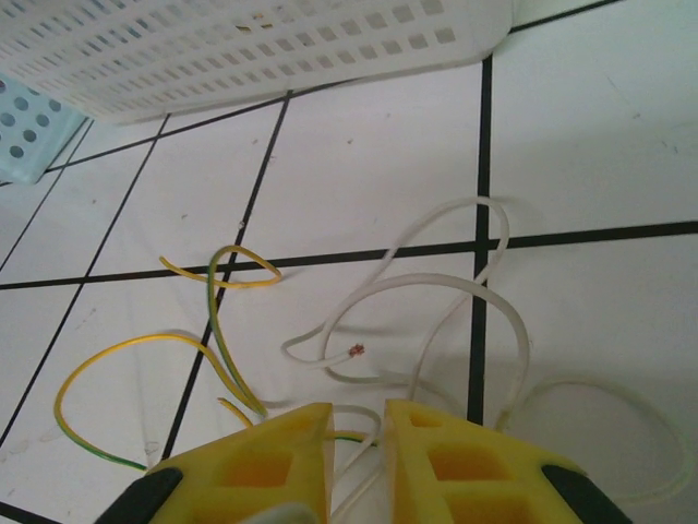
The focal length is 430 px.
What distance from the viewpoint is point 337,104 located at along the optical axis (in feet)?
0.65

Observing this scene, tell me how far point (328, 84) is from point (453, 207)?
0.11 metres

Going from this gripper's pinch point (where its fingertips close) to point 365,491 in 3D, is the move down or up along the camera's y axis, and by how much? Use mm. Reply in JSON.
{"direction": "down", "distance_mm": 23}

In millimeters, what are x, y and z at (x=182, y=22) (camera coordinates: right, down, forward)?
(-67, -98, 172)

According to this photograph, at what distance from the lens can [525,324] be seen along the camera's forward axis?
0.11m

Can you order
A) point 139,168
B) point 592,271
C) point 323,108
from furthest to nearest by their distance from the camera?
point 139,168 > point 323,108 > point 592,271

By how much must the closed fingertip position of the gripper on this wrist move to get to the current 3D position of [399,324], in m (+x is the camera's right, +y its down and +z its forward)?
(0.013, -0.017, 0.035)

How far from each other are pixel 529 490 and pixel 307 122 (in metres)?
0.18

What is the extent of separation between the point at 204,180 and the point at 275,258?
0.257ft

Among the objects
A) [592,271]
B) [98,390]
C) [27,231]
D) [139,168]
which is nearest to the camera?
[592,271]

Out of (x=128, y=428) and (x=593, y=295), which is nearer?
(x=593, y=295)

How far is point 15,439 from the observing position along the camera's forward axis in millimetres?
181

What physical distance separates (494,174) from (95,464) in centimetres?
17.3

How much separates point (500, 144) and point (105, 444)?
177mm

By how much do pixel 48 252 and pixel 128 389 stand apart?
141 millimetres

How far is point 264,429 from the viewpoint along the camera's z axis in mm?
77

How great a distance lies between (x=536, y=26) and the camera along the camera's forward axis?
16.5 centimetres

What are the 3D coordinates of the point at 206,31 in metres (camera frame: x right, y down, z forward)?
(-0.058, -0.096, 0.175)

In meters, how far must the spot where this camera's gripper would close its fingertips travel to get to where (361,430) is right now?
0.03

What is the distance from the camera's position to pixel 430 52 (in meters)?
0.17

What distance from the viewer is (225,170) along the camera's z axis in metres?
0.21

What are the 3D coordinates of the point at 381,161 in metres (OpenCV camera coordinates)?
(0.013, -0.041, 0.166)

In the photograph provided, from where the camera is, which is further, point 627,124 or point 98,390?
point 98,390

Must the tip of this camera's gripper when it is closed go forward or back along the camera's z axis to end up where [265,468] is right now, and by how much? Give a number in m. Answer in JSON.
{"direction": "back", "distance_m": 0.021}

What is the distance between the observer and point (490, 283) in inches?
4.80

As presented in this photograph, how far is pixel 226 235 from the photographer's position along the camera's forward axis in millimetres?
186

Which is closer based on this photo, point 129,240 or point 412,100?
point 412,100
